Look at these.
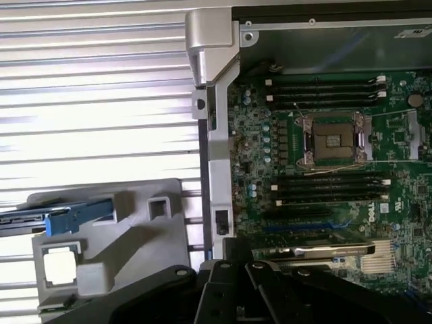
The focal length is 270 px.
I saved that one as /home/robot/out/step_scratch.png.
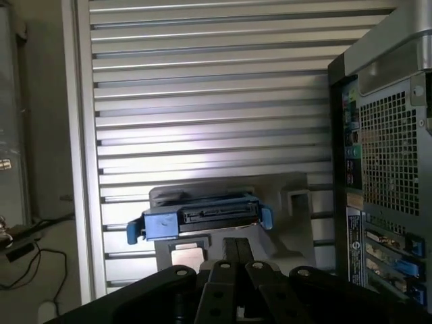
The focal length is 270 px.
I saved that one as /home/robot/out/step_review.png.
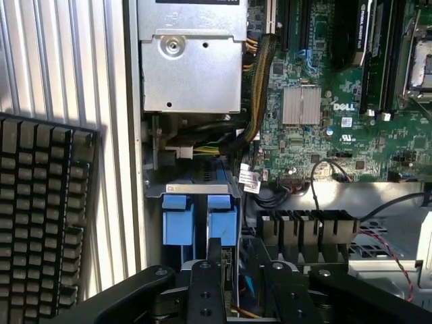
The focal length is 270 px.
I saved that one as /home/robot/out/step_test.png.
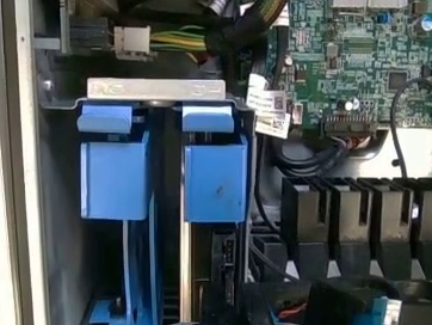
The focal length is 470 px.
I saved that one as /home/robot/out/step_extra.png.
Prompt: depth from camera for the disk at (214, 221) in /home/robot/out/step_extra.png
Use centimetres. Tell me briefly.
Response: It's roughly 16.1 cm from the lens.

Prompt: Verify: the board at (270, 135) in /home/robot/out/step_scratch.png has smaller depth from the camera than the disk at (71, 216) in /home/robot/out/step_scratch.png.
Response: no

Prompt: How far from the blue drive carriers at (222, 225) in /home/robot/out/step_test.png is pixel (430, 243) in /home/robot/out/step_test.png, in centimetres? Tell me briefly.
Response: Roughly 22.8 cm in a straight line.

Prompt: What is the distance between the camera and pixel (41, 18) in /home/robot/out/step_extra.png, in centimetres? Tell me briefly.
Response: The depth is 14.8 cm.

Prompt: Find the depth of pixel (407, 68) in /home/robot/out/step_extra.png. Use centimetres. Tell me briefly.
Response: Roughly 29.4 cm.

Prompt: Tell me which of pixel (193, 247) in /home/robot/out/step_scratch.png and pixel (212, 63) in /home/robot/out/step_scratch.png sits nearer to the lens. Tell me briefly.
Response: Pixel (212, 63) in /home/robot/out/step_scratch.png is in front.

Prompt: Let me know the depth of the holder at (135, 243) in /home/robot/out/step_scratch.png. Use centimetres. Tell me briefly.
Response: I'd say 34.6 cm.

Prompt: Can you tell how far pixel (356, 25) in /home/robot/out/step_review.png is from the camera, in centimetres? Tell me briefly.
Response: Approximately 35.9 cm.

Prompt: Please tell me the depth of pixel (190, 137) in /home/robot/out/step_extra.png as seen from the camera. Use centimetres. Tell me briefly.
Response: 16.1 cm or so.

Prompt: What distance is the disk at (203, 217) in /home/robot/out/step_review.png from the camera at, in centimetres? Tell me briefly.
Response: About 21.4 cm.

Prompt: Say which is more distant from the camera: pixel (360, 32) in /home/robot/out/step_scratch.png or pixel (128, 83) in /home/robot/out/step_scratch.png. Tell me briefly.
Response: Pixel (128, 83) in /home/robot/out/step_scratch.png sits farther back.

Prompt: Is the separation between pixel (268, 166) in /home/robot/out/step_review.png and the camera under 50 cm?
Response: yes

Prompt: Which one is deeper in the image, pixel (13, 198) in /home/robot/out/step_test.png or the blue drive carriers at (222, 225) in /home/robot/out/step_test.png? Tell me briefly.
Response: It's pixel (13, 198) in /home/robot/out/step_test.png.

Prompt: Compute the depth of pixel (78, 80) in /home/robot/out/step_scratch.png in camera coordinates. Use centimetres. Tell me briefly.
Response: 37.4 cm.

